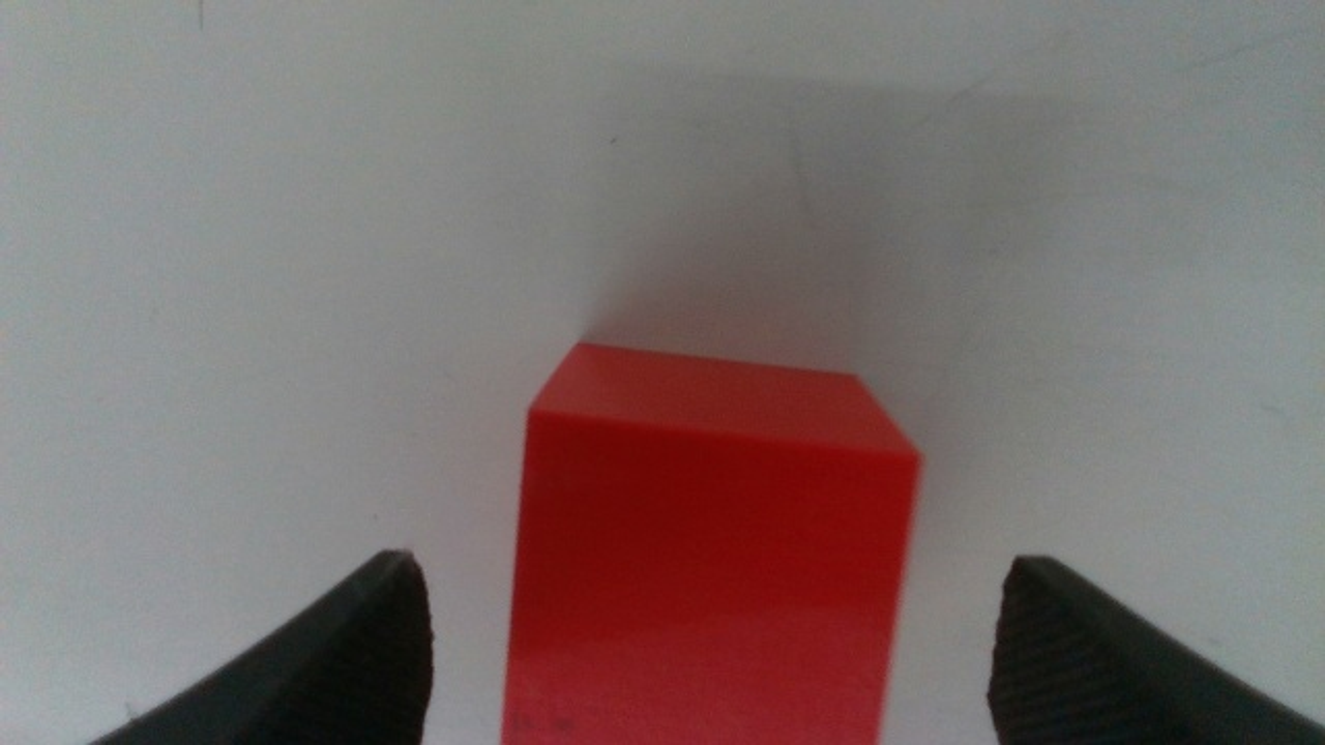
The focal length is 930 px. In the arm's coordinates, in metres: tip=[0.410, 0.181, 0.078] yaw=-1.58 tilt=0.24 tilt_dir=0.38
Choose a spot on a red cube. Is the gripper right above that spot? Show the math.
Red cube: at (709, 543)
Spot straight below the gripper: (715, 610)
Gap right in the picture ≈ -0.001 m
Gap up in the picture ≈ 0.009 m
Picture right, in the arm's axes = (cos(yaw), sin(yaw)) = (cos(-1.58), sin(-1.58)) = (-0.009, -1.000)
Picture up, in the arm's axes = (-sin(yaw), cos(yaw)) = (1.000, -0.009)
Move = gap right × picture right + gap up × picture up = -0.001 × (-0.009, -1.000) + 0.009 × (1.000, -0.009) = (0.009, 0.001) m
Target = tip + move = (0.410, 0.181) + (0.009, 0.001) = (0.419, 0.182) m
Distance to move = √(0.009² + 0.001²) = 0.009 m
Lined up (within 0.02 m)? 0.009 < 0.02, so yes
